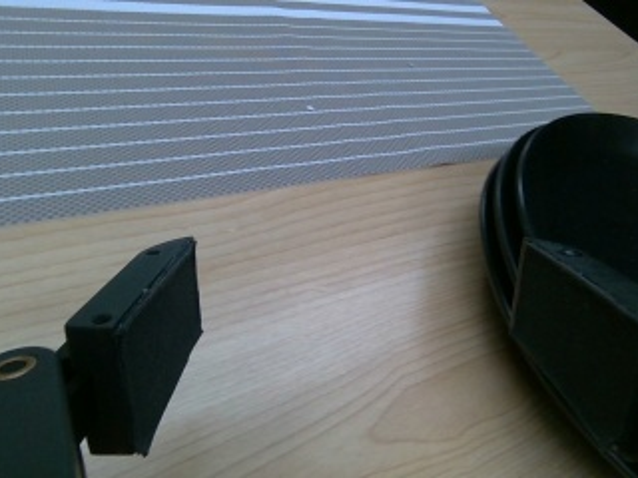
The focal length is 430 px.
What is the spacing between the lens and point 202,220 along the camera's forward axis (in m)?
0.183

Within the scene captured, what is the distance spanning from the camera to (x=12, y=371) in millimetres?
62

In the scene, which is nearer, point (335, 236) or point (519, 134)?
point (335, 236)

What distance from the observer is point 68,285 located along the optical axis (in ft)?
0.502

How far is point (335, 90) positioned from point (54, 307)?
19.1cm

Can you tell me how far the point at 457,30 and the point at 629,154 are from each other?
18.6 centimetres

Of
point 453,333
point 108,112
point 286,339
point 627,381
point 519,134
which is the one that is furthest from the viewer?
point 519,134

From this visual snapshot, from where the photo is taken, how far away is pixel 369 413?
154 millimetres

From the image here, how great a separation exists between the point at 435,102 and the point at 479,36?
0.130 m

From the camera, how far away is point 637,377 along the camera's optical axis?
6.5cm

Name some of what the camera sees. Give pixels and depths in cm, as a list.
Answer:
- dish (635, 188): 23.2 cm

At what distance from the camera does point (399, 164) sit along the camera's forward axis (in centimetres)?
23.8

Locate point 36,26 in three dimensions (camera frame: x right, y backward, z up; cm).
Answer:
(-14.9, -22.7, 11.3)

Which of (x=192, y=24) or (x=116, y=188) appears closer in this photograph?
(x=116, y=188)

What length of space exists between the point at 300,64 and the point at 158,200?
138 mm

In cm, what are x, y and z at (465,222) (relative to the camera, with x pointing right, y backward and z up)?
(7.6, -22.5, 0.9)

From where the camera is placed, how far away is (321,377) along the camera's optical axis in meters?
0.157

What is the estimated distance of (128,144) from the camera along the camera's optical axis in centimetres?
19.7
